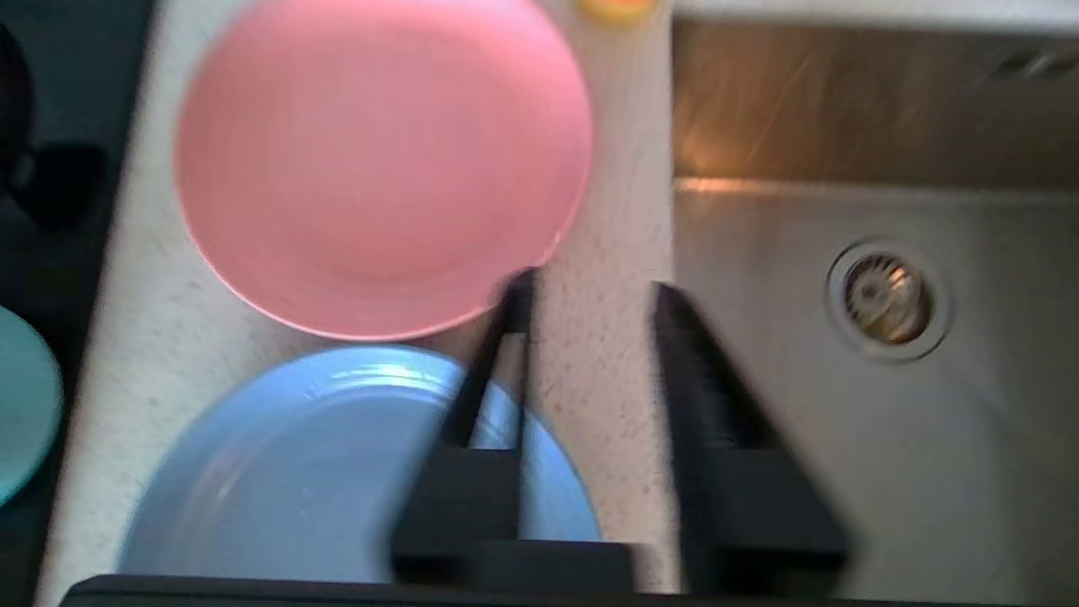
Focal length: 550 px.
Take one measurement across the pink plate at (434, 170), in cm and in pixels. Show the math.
Actual span: about 18.7 cm
Edges: (176, 170), (587, 170)
Span in pixels = 587 - 176 = 411 px
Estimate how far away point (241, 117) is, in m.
0.268
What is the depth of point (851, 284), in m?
0.498
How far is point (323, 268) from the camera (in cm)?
25.9
